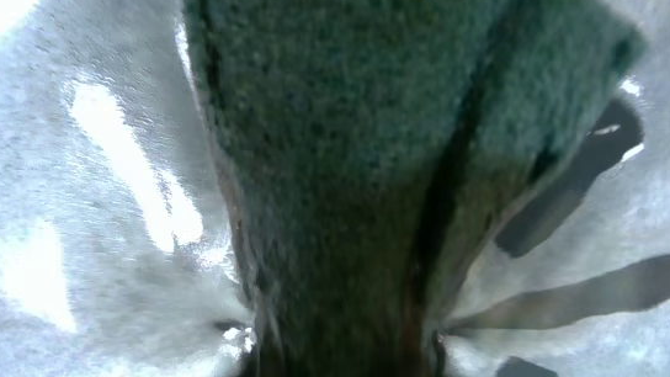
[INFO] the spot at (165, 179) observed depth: 82 millimetres
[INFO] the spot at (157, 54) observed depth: 69 millimetres
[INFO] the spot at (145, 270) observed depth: 92 millimetres
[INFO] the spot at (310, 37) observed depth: 62 millimetres
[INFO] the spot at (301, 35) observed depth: 62 millimetres
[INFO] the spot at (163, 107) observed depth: 74 millimetres
